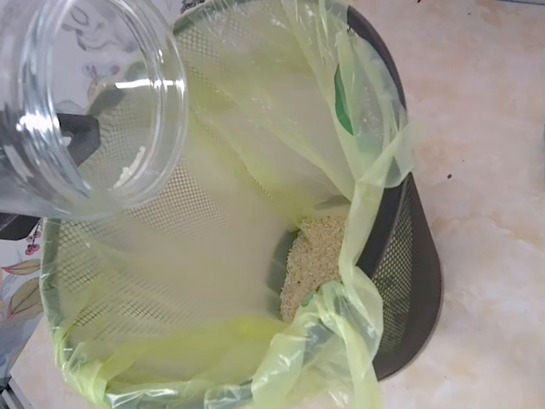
### How far into the scene is the moldy rice @ (x=313, y=260), counting from the camera?
Estimated at 44.3 cm.

### Between the yellow-green bag @ (x=242, y=382) and the spot at pixel (x=242, y=76), which is further from where the shot was taken?
The spot at pixel (x=242, y=76), by depth.

### Out of the spot at pixel (x=328, y=215) and the spot at pixel (x=15, y=334), which is closer in?
Closer: the spot at pixel (x=328, y=215)

